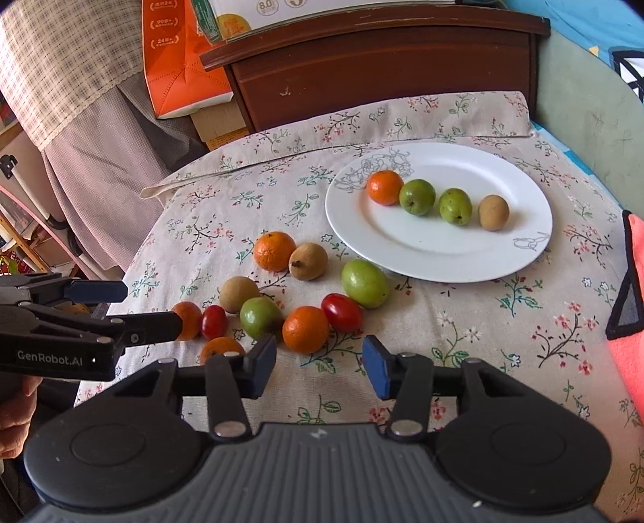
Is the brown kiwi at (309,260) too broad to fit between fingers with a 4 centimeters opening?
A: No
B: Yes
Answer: A
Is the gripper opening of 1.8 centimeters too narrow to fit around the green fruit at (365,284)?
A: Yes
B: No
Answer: A
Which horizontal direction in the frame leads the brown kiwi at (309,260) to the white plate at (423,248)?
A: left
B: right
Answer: B
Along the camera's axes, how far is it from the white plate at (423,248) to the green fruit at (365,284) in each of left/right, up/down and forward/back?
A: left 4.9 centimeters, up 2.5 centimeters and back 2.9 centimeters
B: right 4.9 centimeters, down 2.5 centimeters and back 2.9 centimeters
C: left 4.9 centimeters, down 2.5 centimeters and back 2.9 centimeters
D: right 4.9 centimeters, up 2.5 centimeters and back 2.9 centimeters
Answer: C
